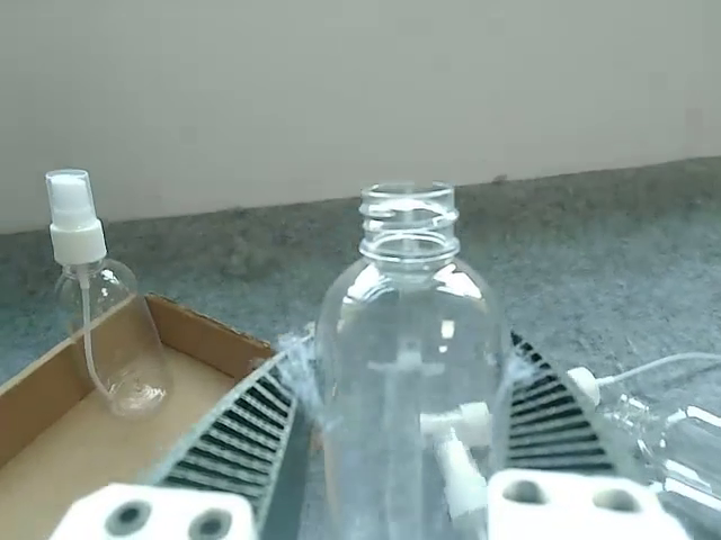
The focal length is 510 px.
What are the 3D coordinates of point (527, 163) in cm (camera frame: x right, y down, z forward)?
(16.7, -10.5, 50.7)

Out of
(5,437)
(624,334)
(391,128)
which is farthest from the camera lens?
(391,128)

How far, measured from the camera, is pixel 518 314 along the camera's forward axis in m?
0.365

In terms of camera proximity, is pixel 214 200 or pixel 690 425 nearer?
pixel 690 425

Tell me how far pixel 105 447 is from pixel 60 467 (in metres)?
0.024

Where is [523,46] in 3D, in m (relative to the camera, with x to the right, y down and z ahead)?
(0.139, -0.190, 0.436)

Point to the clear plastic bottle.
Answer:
[408,372]

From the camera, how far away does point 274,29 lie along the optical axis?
39.8cm

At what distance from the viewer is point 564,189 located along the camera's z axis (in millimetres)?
493

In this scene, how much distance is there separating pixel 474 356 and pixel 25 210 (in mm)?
477

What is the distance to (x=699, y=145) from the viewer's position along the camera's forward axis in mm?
526

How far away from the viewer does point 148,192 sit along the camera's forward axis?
46.3cm

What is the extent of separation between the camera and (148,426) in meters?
0.296

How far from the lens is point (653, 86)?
0.477 metres

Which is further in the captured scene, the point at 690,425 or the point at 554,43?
the point at 554,43

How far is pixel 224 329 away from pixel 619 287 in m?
0.289

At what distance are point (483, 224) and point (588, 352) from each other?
0.516 feet

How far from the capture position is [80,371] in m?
0.294
